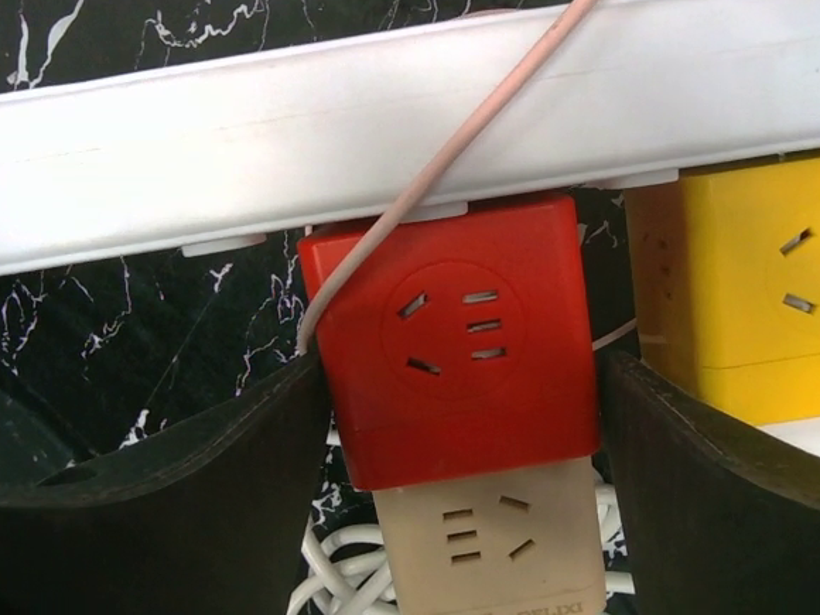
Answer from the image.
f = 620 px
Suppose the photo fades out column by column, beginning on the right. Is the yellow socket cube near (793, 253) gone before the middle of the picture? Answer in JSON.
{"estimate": "yes"}
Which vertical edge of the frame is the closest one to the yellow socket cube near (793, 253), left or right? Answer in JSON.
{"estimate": "right"}
